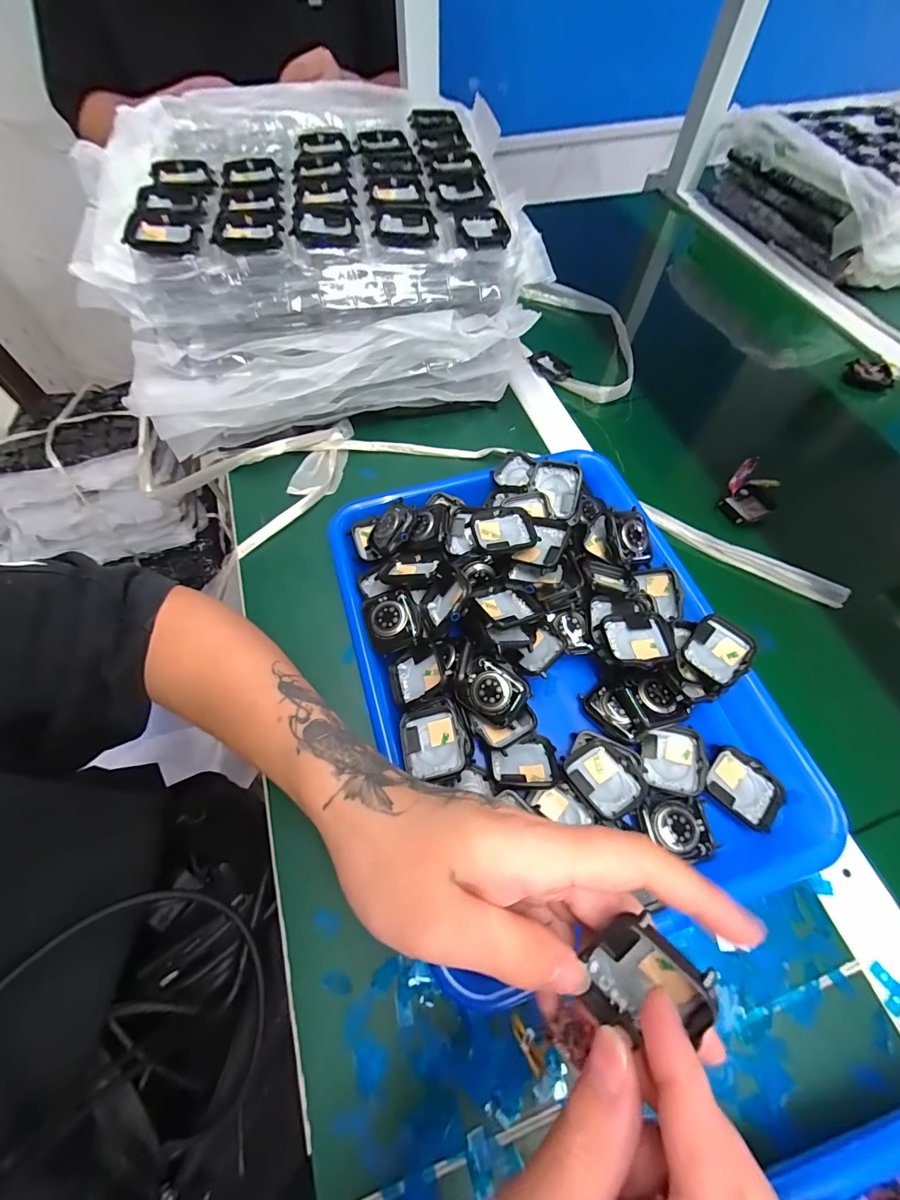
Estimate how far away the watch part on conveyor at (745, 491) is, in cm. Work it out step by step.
Endpoints: (776, 479), (732, 523)
True span ≈ 5.6 cm
Apparent span = √((776 - 732)² + (523 - 479)²) = 62 px
Focal length ≈ 440 px
Distance = focal length × true span / apparent span = 440 × 5.6 / 62 = 39.7 cm
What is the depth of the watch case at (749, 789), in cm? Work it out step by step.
Endpoints: (711, 762), (778, 812)
True span ≈ 5.3 cm
Apparent span = √((778 - 711)² + (812 - 762)²) = 84 px
Distance = focal length × true span / apparent span = 440 × 5.3 / 84 = 27.8 cm
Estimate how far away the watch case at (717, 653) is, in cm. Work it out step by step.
Endpoints: (724, 620), (686, 678)
True span ≈ 4.6 cm
Apparent span = √((724 - 686)² + (678 - 620)²) = 69 px
Distance = focal length × true span / apparent span = 440 × 4.6 / 69 = 29.3 cm
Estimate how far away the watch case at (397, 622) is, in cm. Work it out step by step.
Endpoints: (384, 594), (403, 651)
True span ≈ 4.1 cm
Apparent span = √((403 - 384)² + (651 - 594)²) = 60 px
Distance = focal length × true span / apparent span = 440 × 4.1 / 60 = 30.1 cm
